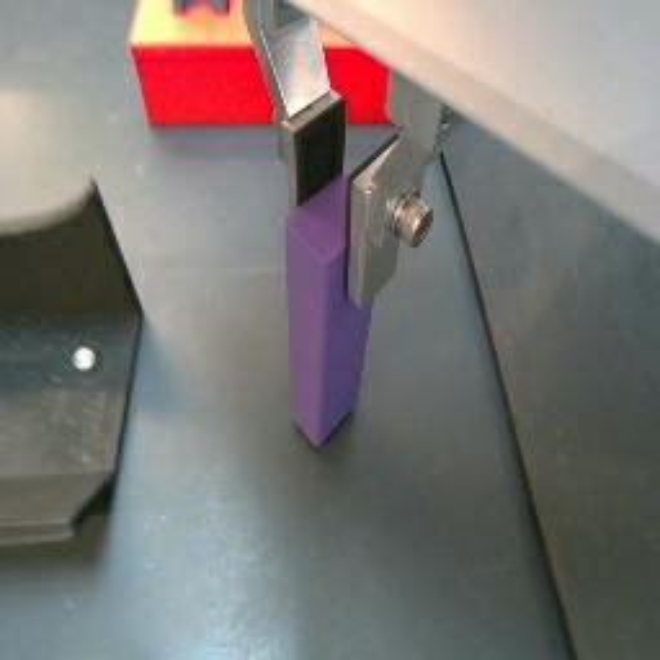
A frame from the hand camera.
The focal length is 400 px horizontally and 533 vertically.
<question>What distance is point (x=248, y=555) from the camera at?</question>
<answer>0.186 m.</answer>
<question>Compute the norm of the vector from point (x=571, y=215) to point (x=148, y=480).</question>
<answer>0.250 m.</answer>
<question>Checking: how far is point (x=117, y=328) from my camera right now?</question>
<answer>0.226 m.</answer>
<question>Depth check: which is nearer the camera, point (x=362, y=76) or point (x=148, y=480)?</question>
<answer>Point (x=148, y=480).</answer>
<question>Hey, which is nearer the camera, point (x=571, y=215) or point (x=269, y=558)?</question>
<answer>Point (x=269, y=558).</answer>
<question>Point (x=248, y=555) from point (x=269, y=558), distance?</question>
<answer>0.010 m.</answer>
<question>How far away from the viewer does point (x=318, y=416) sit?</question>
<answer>0.199 m.</answer>
